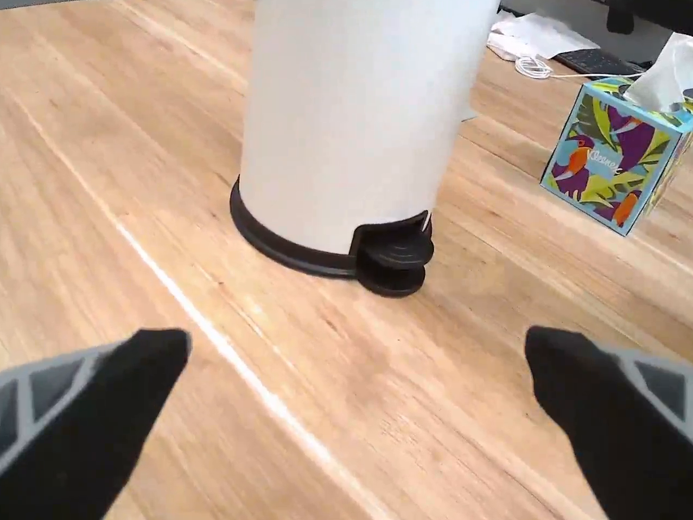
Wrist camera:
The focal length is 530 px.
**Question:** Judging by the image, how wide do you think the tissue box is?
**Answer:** 11.8cm

